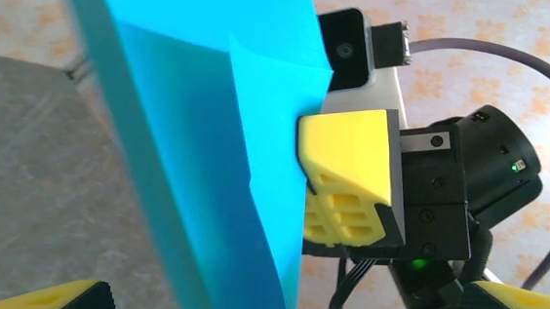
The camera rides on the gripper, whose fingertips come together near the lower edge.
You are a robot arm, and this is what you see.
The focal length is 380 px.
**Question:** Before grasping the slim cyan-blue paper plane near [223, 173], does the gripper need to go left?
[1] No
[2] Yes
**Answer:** 2

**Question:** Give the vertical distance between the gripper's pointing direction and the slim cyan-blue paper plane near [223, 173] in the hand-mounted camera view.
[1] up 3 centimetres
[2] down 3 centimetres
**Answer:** 1

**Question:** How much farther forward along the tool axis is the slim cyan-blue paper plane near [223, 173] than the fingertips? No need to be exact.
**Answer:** 1 centimetre.

